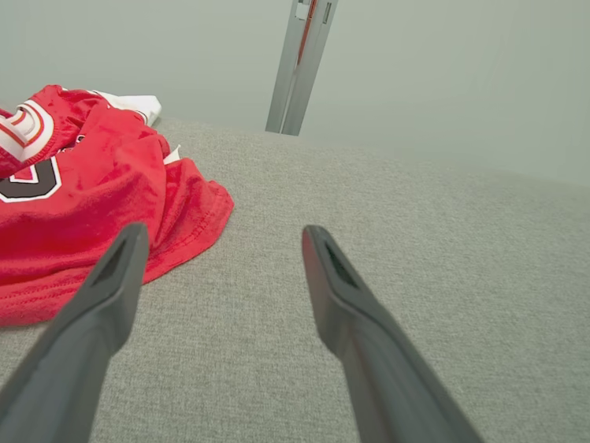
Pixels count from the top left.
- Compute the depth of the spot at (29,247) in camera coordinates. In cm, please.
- Around 19.4 cm.
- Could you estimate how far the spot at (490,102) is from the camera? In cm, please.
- That's 88.1 cm.
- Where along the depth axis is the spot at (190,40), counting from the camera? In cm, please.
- Around 69.9 cm.
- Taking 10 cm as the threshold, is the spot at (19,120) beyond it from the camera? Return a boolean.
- true
